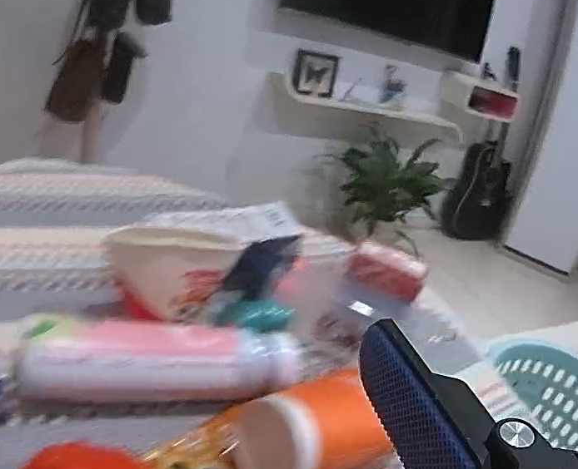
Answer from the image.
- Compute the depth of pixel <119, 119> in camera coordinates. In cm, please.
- 175.4 centimetres
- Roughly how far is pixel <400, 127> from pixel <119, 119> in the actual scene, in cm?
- 122.6 centimetres
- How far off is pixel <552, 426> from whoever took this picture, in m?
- 0.639 metres
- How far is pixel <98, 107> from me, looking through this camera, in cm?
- 151.1 centimetres
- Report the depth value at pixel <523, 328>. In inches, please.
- 78.5 inches
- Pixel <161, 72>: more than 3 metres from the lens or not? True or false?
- false
